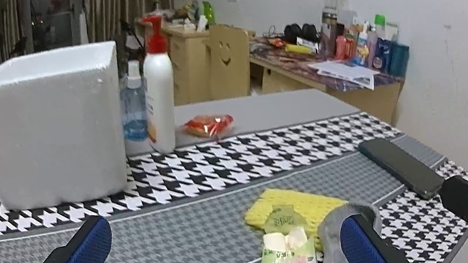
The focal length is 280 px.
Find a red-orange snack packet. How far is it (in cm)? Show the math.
Position in the image: (204, 126)
Opposite edges: (182, 126), (229, 126)
Size in pixels = 229 - 182 = 47 px
True size ~ 7.7 cm
Distance from the camera = focal length * true size / size in pixels = 280 * 7.7 / 47 = 45.9 cm
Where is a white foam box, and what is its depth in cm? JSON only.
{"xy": [43, 116], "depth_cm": 23.1}
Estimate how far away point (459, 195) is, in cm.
10.1
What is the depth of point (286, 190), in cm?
31.2
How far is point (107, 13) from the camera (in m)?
3.10
